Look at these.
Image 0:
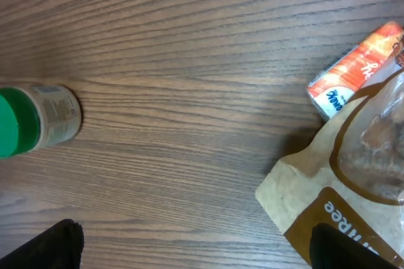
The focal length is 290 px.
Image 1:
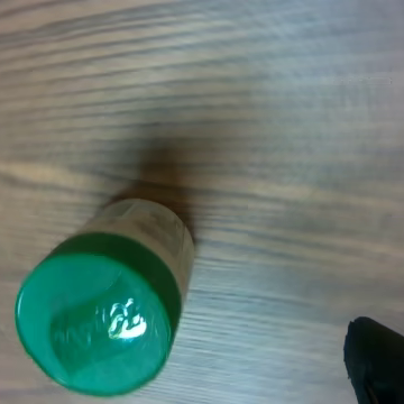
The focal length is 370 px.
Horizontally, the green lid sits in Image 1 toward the left.
